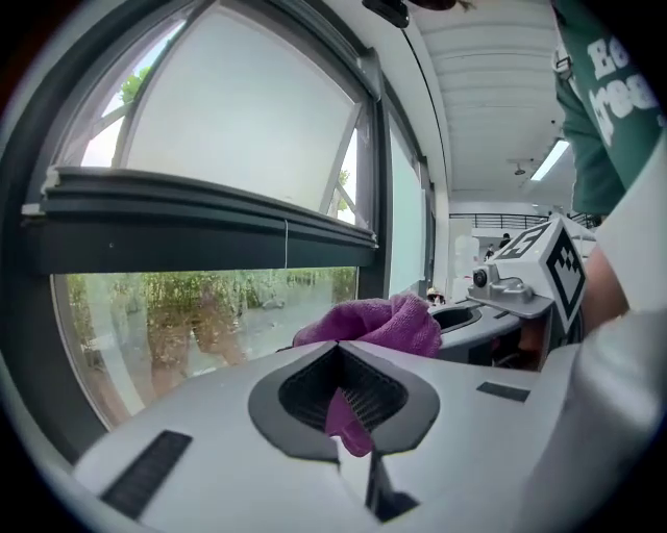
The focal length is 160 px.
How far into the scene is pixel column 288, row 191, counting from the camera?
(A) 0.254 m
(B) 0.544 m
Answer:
(B) 0.544 m
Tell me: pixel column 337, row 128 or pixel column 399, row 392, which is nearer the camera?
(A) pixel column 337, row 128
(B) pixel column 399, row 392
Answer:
(B) pixel column 399, row 392
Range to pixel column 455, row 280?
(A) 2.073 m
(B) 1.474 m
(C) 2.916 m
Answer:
(B) 1.474 m
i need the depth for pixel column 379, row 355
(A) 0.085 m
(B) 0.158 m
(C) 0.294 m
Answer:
(A) 0.085 m
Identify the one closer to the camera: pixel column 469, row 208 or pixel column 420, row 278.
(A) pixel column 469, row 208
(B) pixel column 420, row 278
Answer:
(B) pixel column 420, row 278
